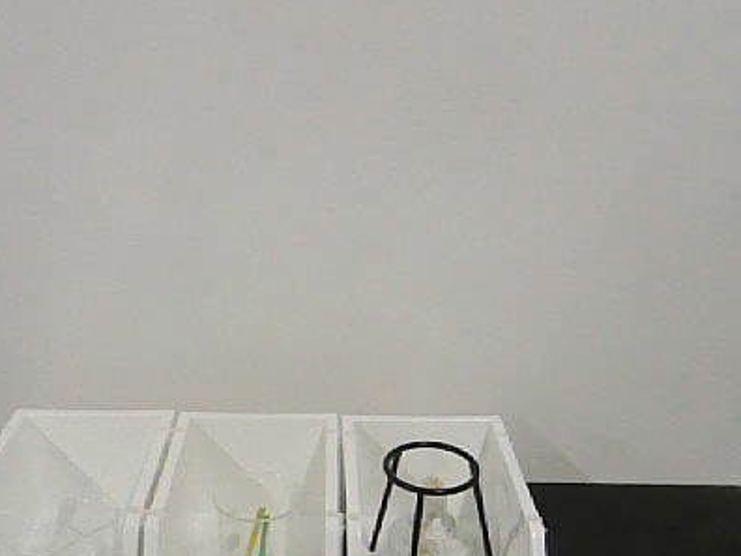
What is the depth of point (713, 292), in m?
0.906
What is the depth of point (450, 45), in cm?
80.9
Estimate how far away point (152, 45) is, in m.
0.815
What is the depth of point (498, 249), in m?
0.882
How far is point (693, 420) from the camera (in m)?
0.964
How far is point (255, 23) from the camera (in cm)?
80.5
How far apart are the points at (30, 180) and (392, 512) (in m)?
0.470
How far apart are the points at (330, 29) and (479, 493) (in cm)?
45.4
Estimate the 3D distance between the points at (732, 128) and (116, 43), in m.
0.560
